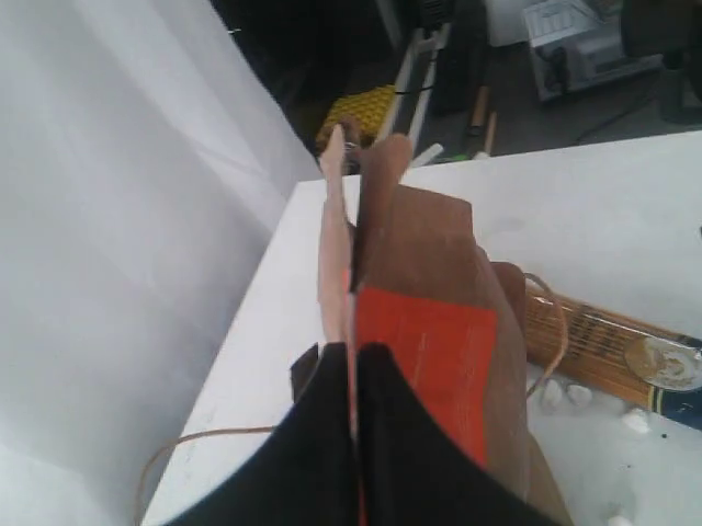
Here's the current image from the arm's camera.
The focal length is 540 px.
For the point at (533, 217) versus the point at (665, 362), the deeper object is the point at (533, 217).
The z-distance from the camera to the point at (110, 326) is 69.9 centimetres.
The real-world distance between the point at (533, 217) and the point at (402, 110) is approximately 164.7 centimetres.
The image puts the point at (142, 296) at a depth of 74.2 centimetres.
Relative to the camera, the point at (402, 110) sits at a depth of 229.4 centimetres.
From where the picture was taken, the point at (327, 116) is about 243.0 centimetres away.
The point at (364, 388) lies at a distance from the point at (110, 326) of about 68.4 centimetres.
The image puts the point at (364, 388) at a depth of 9.5 centimetres.
